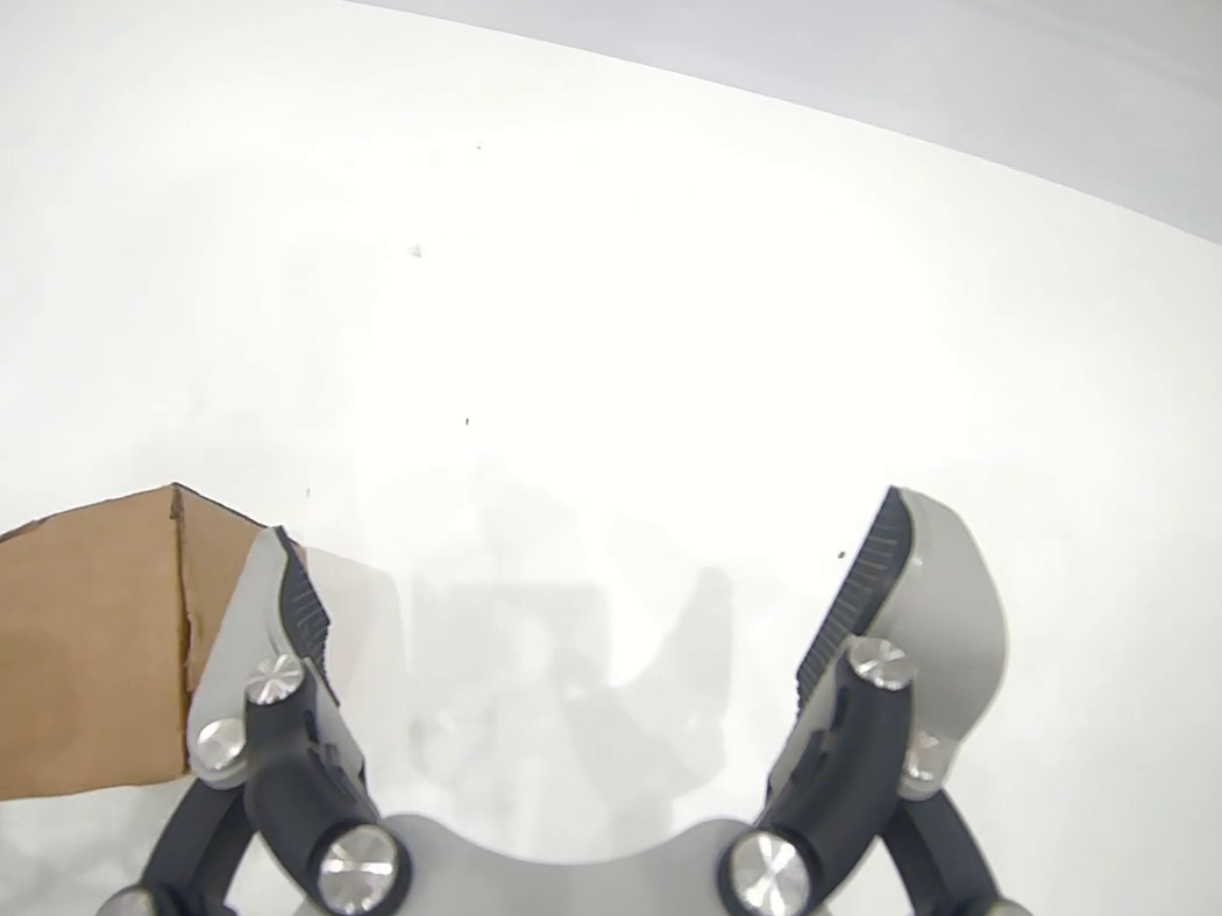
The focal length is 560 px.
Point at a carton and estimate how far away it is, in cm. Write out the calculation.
Position in the image: (58, 651)
Edge pixels: (75, 792), (103, 501)
Size in pixels = √((103 − 75)² + (792 − 501)²) = 292 px
Physical size ≈ 8.0 cm
Depth = focal length × physical size ÷ size in pixels = 560 × 8.0 ÷ 292 = 15.3 cm
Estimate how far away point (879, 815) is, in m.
0.07
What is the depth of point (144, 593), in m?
0.15
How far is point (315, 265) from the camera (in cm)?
29.2
